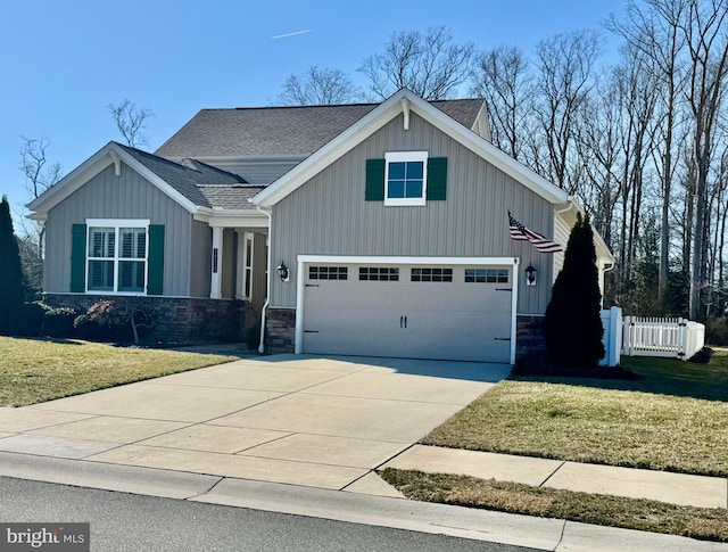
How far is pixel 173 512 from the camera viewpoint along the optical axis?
18.7 ft

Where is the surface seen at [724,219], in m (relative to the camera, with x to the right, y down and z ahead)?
(18.78, -2.97, 38.62)

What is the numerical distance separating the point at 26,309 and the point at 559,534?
17.8m

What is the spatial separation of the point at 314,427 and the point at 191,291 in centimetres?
1113

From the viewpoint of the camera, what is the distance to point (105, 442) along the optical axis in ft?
26.2

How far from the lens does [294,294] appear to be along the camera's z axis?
1738cm

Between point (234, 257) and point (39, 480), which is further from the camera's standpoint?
point (234, 257)

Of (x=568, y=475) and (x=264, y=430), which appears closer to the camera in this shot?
(x=568, y=475)

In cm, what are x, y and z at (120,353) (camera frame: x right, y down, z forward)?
(-522, 165, 1584)

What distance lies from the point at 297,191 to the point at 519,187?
511 centimetres

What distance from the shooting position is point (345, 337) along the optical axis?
670 inches

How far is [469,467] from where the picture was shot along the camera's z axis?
7035 mm

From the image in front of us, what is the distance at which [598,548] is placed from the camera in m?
5.07

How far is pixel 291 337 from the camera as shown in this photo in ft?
56.9

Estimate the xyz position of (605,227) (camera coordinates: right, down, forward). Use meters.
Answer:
(12.33, -2.50, 37.78)

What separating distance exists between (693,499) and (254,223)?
1505 centimetres

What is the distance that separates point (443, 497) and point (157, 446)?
3.31 meters

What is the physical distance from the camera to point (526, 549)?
16.6 feet

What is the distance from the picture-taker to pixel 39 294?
68.6 ft

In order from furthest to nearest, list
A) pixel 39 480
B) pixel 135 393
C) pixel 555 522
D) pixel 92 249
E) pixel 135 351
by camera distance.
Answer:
pixel 92 249 → pixel 135 351 → pixel 135 393 → pixel 39 480 → pixel 555 522

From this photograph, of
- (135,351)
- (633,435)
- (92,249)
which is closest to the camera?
(633,435)

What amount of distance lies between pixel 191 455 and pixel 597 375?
8853 millimetres

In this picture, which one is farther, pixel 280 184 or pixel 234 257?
pixel 234 257
